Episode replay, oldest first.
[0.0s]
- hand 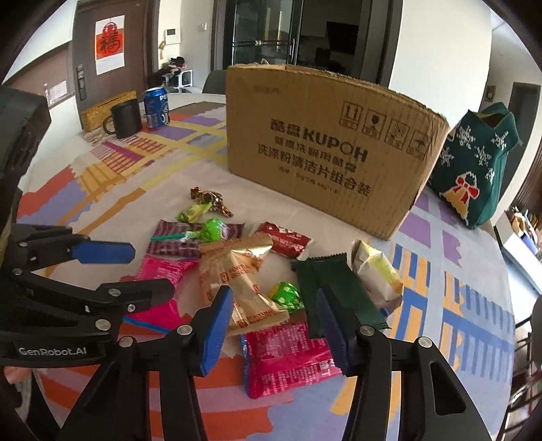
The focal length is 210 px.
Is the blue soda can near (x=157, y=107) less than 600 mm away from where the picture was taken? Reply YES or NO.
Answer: YES
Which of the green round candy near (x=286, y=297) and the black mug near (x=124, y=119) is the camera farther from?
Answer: the black mug
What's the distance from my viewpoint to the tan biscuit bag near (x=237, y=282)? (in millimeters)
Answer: approx. 133 mm
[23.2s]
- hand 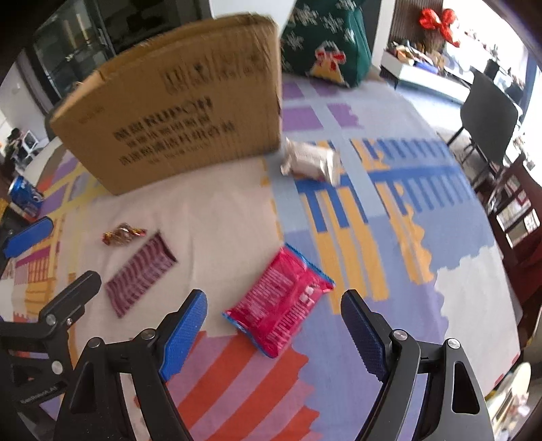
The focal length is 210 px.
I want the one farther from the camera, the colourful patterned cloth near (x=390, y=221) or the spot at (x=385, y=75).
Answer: the spot at (x=385, y=75)
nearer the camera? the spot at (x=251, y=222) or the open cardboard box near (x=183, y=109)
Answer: the open cardboard box near (x=183, y=109)
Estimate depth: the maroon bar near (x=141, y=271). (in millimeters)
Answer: approx. 176 mm
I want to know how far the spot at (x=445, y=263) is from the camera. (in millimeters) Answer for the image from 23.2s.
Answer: approx. 172 mm
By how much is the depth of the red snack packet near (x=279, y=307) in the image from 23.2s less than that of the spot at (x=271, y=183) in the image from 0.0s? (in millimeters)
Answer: 104 mm
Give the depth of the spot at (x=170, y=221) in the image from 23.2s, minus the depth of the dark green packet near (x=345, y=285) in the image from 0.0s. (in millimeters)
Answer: 57 mm
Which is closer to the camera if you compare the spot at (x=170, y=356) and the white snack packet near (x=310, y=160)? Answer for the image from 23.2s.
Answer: the spot at (x=170, y=356)
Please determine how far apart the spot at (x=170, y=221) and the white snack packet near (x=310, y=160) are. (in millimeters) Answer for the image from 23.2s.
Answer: approx. 159 mm
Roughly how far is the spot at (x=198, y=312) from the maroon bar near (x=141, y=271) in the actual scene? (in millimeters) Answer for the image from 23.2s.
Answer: approx. 117 mm
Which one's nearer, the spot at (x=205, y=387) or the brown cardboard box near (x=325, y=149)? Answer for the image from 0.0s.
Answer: the spot at (x=205, y=387)
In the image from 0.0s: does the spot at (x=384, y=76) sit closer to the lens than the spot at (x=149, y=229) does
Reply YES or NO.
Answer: NO
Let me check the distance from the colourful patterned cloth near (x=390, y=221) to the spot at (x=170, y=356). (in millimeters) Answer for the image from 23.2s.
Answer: approx. 217 mm
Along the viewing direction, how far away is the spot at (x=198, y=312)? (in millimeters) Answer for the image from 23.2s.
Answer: approx. 104 mm
